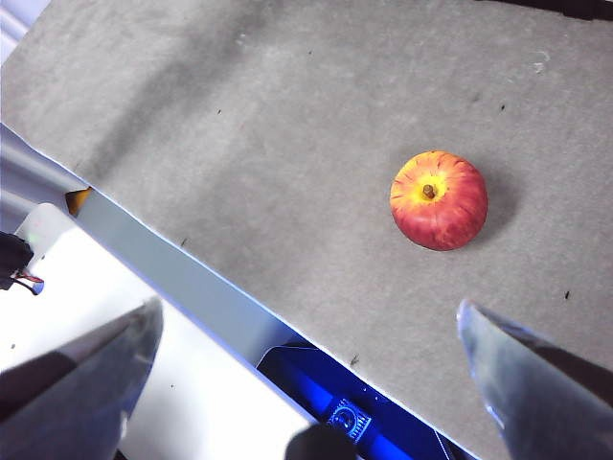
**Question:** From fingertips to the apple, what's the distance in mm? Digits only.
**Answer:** 200

